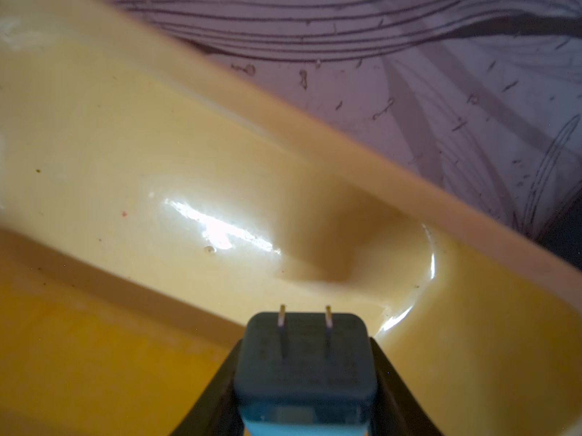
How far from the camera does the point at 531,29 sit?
78 mm

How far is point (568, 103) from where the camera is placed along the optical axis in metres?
0.086

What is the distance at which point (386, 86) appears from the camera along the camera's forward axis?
0.090 meters

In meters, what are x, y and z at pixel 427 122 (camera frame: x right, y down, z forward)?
(0.055, -0.036, 0.094)

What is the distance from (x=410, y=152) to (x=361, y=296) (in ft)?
0.242

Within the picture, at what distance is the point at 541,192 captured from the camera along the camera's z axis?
0.099 metres

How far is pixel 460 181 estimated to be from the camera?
0.331 feet

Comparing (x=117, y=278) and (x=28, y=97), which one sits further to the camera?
(x=117, y=278)

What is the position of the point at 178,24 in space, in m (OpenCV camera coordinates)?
(-0.040, -0.065, 0.090)

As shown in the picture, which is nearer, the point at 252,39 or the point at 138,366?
the point at 252,39

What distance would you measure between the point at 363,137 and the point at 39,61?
129 millimetres

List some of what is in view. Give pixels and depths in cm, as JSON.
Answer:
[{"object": "yellow tray", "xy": [114, 151], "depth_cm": 11.2}, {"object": "teal plug", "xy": [304, 362], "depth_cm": 6.8}]

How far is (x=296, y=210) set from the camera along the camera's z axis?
0.376ft

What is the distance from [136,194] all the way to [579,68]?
0.607ft

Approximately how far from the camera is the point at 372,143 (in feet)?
0.324

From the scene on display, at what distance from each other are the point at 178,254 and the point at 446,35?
0.146 m

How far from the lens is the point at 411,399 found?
6.4 cm

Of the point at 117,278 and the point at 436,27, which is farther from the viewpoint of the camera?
the point at 117,278
